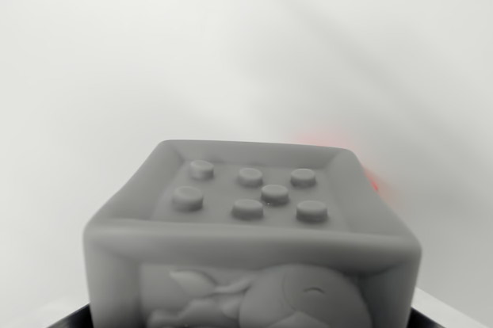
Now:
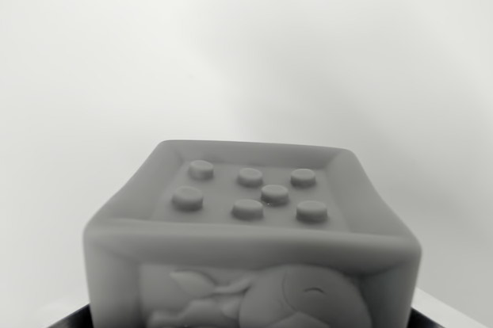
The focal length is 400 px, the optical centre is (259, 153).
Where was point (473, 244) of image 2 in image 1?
[305, 30]
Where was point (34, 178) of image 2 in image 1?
out of view
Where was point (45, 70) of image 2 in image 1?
out of view
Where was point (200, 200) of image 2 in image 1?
moved
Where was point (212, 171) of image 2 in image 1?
moved
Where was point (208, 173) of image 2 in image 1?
moved
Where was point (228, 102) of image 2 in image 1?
out of view
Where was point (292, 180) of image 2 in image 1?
moved
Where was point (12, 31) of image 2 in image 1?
out of view
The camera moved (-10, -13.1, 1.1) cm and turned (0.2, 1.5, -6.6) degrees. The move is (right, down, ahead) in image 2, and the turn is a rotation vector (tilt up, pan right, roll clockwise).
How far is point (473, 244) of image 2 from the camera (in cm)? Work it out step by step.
Match in image 1: (305, 30)
Lens distortion: small
Without the rotation = (305, 30) rotated by (-0.2, -1.5, 6.6) degrees = (308, 37)
Shift in y = 37 - 244 = -207 px
Pixels from centre = 37 - 153 = -116 px
Depth = (focal length × move down - pixels from centre × move ahead) / shift = (400 × (-13.1) - (-116) × 1.1) / (-207) = (-5240 - (-127.6)) / (-207) = -5112.4 / (-207) = 24.7 cm
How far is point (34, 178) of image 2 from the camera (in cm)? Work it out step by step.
Match in image 1: out of view, so can't triangulate
Depth by eye ≈ 23.8 cm
